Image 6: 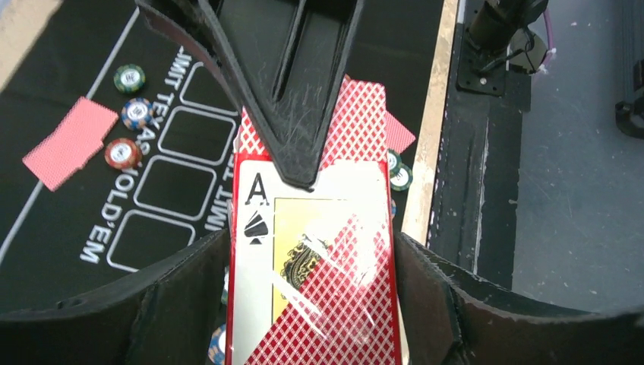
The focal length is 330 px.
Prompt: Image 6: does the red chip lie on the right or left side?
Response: left

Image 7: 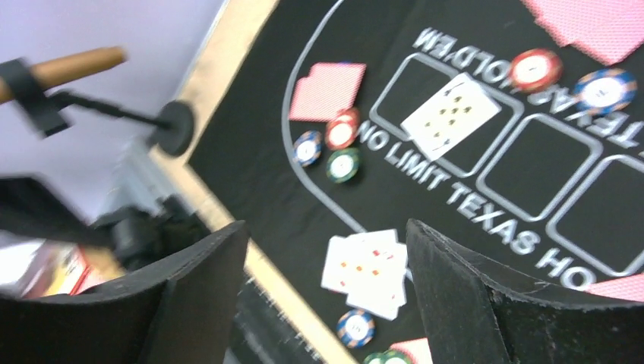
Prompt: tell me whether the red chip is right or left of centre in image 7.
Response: right

